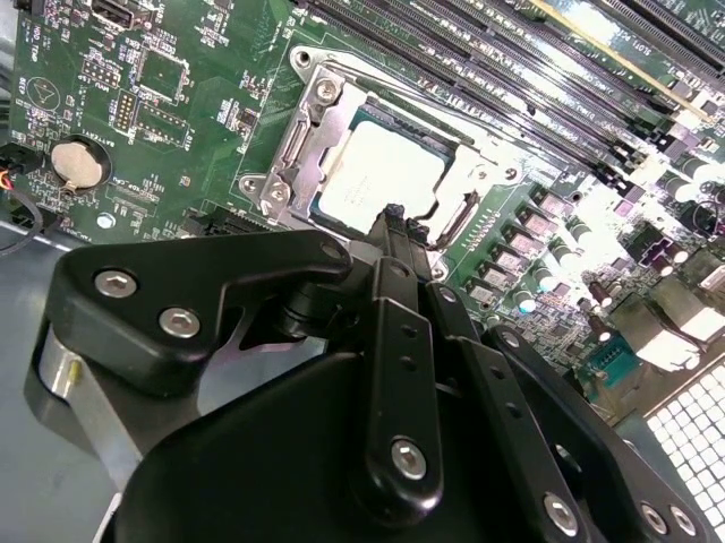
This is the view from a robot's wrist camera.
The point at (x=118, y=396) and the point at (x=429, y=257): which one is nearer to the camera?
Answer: The point at (x=118, y=396).
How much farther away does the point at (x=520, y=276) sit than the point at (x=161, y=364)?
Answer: 0.15 meters.
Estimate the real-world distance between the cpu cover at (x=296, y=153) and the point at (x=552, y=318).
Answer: 0.15 meters.
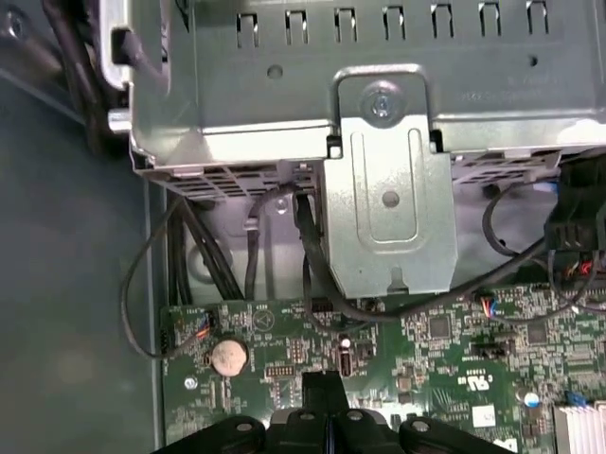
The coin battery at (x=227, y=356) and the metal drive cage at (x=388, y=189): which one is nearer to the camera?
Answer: The metal drive cage.
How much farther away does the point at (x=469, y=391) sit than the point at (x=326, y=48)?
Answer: 0.07 meters.
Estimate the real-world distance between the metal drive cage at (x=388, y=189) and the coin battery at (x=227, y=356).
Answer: 0.13 meters.
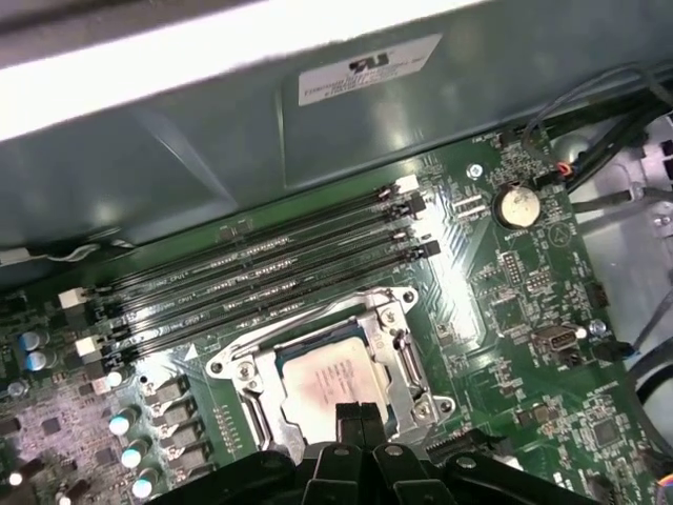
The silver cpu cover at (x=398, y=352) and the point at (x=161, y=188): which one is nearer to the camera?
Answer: The point at (x=161, y=188).
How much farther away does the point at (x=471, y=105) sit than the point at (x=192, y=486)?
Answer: 0.06 meters.
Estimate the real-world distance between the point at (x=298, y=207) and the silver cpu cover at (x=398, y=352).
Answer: 0.08 meters.
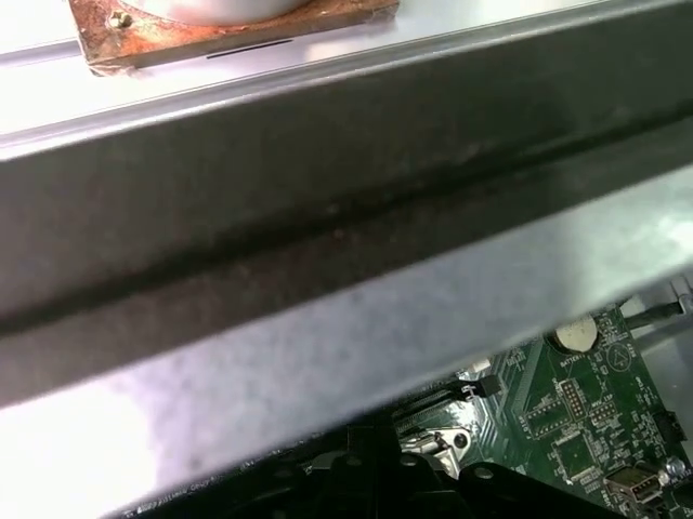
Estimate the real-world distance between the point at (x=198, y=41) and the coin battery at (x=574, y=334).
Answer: 0.22 meters.
